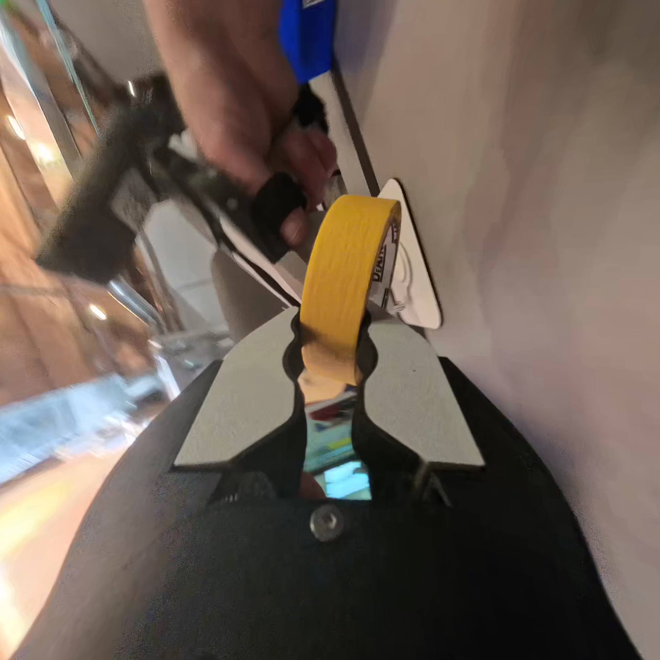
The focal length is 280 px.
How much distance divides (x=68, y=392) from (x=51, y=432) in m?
0.286

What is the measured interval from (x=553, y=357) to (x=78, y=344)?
3.587m

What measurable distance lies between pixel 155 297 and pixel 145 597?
14.809ft

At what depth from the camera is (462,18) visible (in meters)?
0.199

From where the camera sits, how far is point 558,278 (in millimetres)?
201

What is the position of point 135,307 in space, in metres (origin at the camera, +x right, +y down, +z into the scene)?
(-2.232, -0.259, 3.185)

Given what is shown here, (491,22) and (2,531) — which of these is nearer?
(491,22)

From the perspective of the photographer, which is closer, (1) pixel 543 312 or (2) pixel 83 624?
(2) pixel 83 624

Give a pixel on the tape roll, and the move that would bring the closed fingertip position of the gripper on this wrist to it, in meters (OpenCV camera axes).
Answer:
(342, 267), offset (0.004, -0.013, -0.038)

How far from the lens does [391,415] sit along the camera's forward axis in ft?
0.240

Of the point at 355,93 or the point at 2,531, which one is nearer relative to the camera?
the point at 355,93

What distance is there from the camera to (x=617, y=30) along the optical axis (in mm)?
127

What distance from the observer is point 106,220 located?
15.9 centimetres

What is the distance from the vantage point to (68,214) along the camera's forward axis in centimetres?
14.9

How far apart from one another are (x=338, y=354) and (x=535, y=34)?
21.9cm

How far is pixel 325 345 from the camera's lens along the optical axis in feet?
0.374

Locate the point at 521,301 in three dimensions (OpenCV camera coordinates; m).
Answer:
(0.168, -0.025, 0.242)

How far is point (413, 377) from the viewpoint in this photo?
85 millimetres
